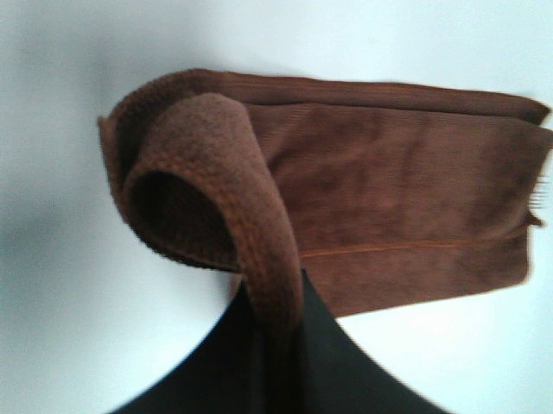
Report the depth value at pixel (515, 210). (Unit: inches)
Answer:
11.6 in.
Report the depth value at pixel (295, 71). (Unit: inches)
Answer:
8.5 in.
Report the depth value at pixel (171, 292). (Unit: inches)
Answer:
8.3 in.
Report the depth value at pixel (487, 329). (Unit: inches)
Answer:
12.6 in.
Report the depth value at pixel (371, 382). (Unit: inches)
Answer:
2.7 in.
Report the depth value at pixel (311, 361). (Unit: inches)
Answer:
2.9 in.
